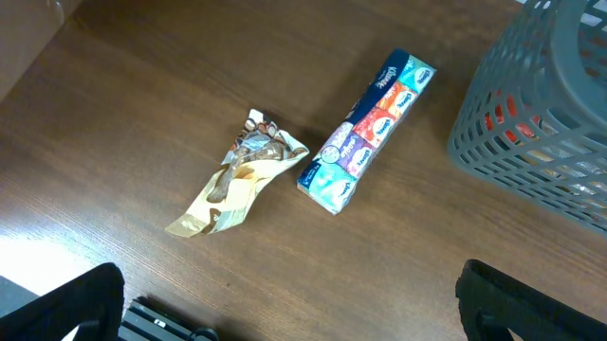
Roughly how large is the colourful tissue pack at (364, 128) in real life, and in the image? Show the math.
Real span ≈ 26.6 cm
Edges: (316, 201), (413, 56)
Span in pixels = sqrt((413 - 316)^2 + (201 - 56)^2) = 174 px
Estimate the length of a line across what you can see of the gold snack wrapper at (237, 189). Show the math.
Real span ≈ 17.5 cm
Edges: (206, 233), (280, 130)
Span in pixels = sqrt((280 - 206)^2 + (233 - 130)^2) = 127 px
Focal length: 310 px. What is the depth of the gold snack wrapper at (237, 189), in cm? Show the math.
Depth = focal length * real span / span in pixels = 310 * 17.5 / 127 = 42.7 cm
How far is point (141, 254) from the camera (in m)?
0.447
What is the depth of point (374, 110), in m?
0.445
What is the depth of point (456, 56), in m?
0.540
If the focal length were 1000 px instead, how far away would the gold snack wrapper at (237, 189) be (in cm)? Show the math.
Depth = focal length * real span / span in pixels = 1000 * 17.5 / 127 = 137.8 cm
